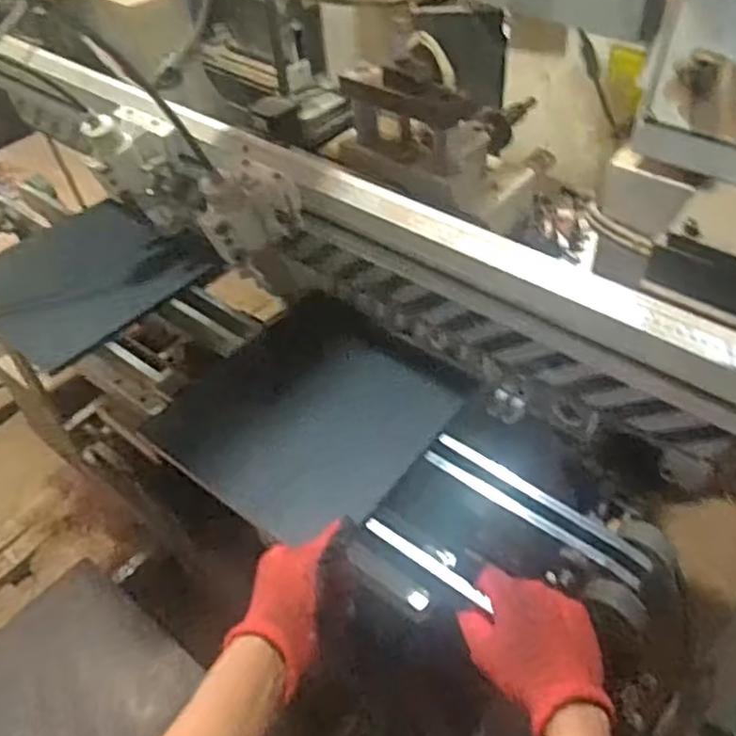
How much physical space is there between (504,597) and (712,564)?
3.435ft

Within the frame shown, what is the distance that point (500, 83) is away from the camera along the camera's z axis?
1793mm

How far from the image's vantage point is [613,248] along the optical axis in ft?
2.140

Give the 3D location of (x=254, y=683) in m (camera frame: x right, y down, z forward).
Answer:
(-0.073, 0.217, 0.535)

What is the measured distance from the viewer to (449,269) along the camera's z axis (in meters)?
0.652

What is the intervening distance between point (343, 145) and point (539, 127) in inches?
41.17

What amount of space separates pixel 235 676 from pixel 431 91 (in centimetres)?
71.0

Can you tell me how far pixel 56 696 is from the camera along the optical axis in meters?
1.233

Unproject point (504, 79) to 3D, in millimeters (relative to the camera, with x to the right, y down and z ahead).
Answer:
(397, -826, 1790)

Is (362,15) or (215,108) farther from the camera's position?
(362,15)

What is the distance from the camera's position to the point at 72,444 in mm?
1387

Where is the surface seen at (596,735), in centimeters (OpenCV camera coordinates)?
(17.1, 25.8, 51.4)

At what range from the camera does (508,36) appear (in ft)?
5.576

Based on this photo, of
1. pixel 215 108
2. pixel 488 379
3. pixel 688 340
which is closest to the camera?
pixel 688 340

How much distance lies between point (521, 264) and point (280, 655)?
369 mm

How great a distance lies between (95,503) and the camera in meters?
1.724

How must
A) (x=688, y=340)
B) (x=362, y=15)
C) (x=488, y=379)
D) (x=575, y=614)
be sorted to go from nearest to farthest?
(x=688, y=340) → (x=575, y=614) → (x=488, y=379) → (x=362, y=15)

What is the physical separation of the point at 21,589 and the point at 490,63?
1677mm

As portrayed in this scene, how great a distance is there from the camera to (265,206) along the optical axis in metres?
0.741

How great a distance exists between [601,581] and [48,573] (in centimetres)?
137.9

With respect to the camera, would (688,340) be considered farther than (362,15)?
No

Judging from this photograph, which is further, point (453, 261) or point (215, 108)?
point (215, 108)

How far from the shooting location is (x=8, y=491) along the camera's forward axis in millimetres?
1912
